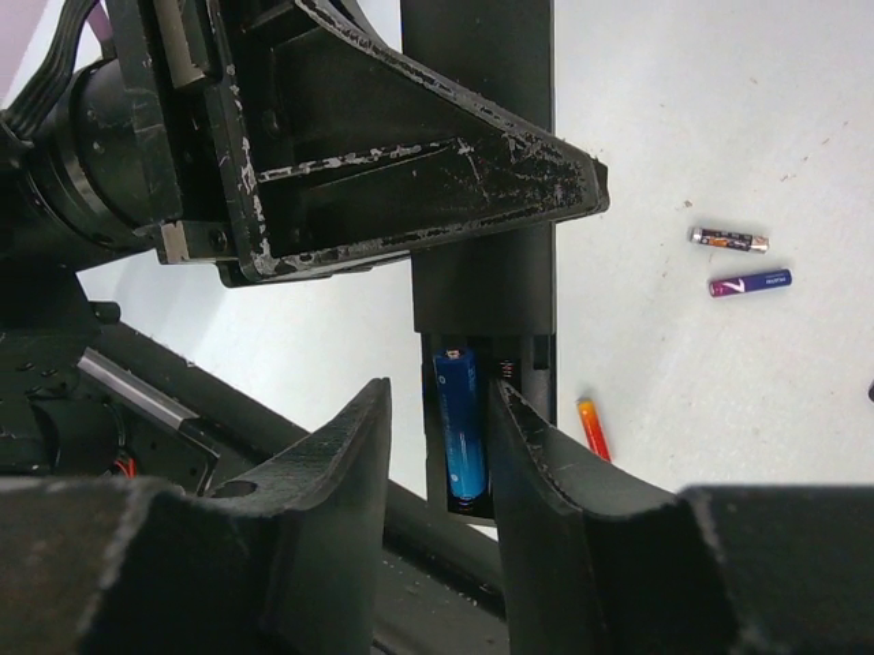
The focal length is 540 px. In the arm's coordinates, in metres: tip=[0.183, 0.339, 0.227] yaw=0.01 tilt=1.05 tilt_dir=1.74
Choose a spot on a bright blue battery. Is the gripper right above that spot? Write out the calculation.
Bright blue battery: pixel (454, 365)
Where the gripper would land: (438, 391)
Gap right in the image: about 0.007 m
Gap up in the image: about 0.007 m
Image right, in the arm's axes = (cos(yaw), sin(yaw)) = (cos(0.01), sin(0.01)) = (1.000, 0.010)
Image up, in the arm's axes = (-sin(yaw), cos(yaw)) = (-0.010, 1.000)
Move = gap right * image right + gap up * image up = 0.007 * (1.000, 0.010) + 0.007 * (-0.010, 1.000) = (0.007, 0.007) m
Goal = tip + move = (0.183, 0.339) + (0.007, 0.007) = (0.190, 0.346) m
Distance to move = sqrt(0.007^2 + 0.007^2) = 0.010 m
Lined up (within 0.02 m)? 0.010 < 0.02, so yes
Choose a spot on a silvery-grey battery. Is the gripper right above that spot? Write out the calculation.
Silvery-grey battery: pixel (708, 238)
Where the gripper would land: (438, 391)
Gap right in the image: about 0.111 m
Gap up in the image: about 0.097 m
Image right, in the arm's axes = (cos(yaw), sin(yaw)) = (cos(0.01), sin(0.01)) = (1.000, 0.010)
Image up, in the arm's axes = (-sin(yaw), cos(yaw)) = (-0.010, 1.000)
Move = gap right * image right + gap up * image up = 0.111 * (1.000, 0.010) + 0.097 * (-0.010, 1.000) = (0.110, 0.098) m
Goal = tip + move = (0.183, 0.339) + (0.110, 0.098) = (0.293, 0.437) m
Distance to move = sqrt(0.110^2 + 0.098^2) = 0.147 m
Lined up (within 0.02 m)? 0.147 >= 0.02, so no
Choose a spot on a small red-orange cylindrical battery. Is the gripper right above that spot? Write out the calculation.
Small red-orange cylindrical battery: pixel (593, 435)
Where the gripper would land: (438, 391)
Gap right in the image: about 0.038 m
Gap up in the image: about -0.023 m
Image right, in the arm's axes = (cos(yaw), sin(yaw)) = (cos(0.01), sin(0.01)) = (1.000, 0.010)
Image up, in the arm's axes = (-sin(yaw), cos(yaw)) = (-0.010, 1.000)
Move = gap right * image right + gap up * image up = 0.038 * (1.000, 0.010) + (-0.023) * (-0.010, 1.000) = (0.038, -0.023) m
Goal = tip + move = (0.183, 0.339) + (0.038, -0.023) = (0.221, 0.316) m
Distance to move = sqrt(0.038^2 + (-0.023)^2) = 0.044 m
Lined up (within 0.02 m)? 0.044 >= 0.02, so no
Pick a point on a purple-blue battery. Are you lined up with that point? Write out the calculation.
Purple-blue battery: pixel (779, 279)
Where the gripper would land: (438, 391)
Gap right in the image: about 0.148 m
Gap up in the image: about 0.069 m
Image right, in the arm's axes = (cos(yaw), sin(yaw)) = (cos(0.01), sin(0.01)) = (1.000, 0.010)
Image up, in the arm's axes = (-sin(yaw), cos(yaw)) = (-0.010, 1.000)
Move = gap right * image right + gap up * image up = 0.148 * (1.000, 0.010) + 0.069 * (-0.010, 1.000) = (0.147, 0.070) m
Goal = tip + move = (0.183, 0.339) + (0.147, 0.070) = (0.330, 0.409) m
Distance to move = sqrt(0.147^2 + 0.070^2) = 0.163 m
Lined up (within 0.02 m)? 0.163 >= 0.02, so no
